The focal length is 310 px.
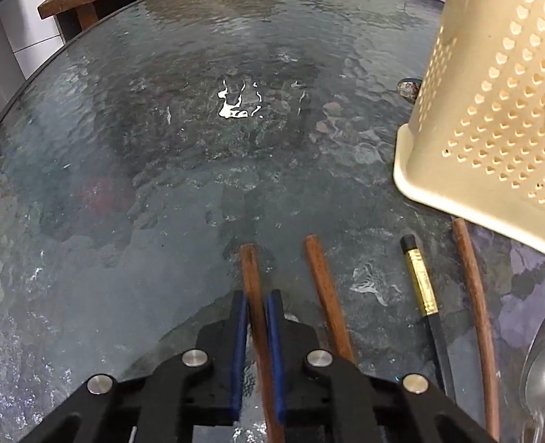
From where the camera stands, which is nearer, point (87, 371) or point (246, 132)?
point (87, 371)

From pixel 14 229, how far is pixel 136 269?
10.0 centimetres

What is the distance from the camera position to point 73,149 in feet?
0.585

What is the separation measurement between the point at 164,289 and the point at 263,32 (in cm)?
25.5

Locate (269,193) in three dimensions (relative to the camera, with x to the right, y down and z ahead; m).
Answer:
(-0.002, -0.015, 0.162)

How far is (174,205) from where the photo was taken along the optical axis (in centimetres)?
15.7

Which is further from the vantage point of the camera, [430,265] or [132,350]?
[430,265]

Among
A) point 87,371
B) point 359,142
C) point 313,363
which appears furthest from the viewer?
point 359,142

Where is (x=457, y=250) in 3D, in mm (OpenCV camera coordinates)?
(101, 16, 147)

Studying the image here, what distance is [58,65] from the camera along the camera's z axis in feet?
0.803

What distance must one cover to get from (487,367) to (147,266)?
174 mm

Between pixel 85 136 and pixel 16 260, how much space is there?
99 mm

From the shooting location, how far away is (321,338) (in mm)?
125

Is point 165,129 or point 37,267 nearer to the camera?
point 37,267

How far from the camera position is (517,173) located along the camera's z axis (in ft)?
0.383

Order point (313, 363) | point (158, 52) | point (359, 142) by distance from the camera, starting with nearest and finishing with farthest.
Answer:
point (313, 363) < point (359, 142) < point (158, 52)

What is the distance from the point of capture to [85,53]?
0.253 m

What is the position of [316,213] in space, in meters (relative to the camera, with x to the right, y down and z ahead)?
(0.023, -0.004, 0.156)

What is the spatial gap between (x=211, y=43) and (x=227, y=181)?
0.167 metres

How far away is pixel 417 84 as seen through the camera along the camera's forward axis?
227mm

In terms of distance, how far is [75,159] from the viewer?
0.570 feet

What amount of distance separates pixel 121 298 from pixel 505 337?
19.7 centimetres

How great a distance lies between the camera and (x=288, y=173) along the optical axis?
169mm
